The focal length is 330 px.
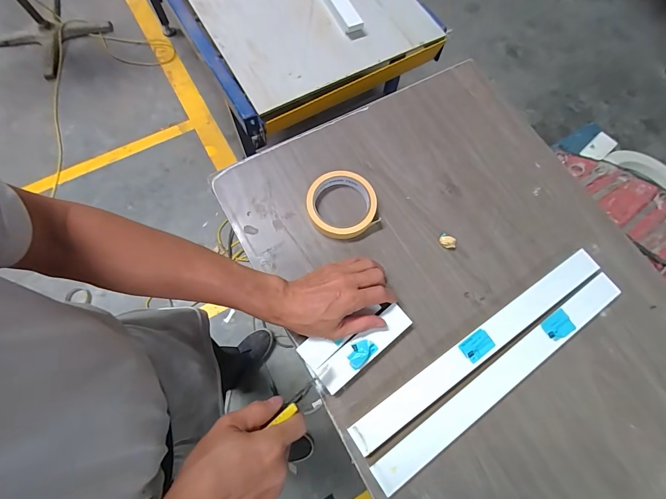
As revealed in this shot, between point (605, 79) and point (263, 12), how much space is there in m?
1.917

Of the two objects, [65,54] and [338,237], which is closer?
[338,237]

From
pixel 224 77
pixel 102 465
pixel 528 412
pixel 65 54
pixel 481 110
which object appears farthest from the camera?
pixel 65 54

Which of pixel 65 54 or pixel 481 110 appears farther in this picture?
pixel 65 54

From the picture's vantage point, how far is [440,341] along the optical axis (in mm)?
435

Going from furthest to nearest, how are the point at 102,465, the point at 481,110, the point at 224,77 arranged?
the point at 224,77 > the point at 481,110 > the point at 102,465

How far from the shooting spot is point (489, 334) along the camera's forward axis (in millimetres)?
421

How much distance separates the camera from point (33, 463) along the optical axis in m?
0.200

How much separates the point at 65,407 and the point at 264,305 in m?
0.183

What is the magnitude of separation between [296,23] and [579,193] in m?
0.879

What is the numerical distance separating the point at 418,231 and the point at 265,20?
2.784ft

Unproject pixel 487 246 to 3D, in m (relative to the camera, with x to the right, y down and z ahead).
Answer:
(0.223, -0.004, 0.481)

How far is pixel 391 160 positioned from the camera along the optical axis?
524 mm

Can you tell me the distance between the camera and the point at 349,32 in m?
0.990

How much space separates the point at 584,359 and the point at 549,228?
18.4cm

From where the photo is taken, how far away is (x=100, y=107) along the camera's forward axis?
168.0 cm

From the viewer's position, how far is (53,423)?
0.217 metres

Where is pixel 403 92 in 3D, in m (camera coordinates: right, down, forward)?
(0.117, -0.261, 0.553)

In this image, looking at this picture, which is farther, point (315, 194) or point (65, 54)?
point (65, 54)

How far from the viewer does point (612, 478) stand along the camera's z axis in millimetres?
386

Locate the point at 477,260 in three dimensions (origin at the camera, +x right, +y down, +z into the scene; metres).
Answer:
(0.205, 0.015, 0.475)

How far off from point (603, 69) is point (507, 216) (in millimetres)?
2055

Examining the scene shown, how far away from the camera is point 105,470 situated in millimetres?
242
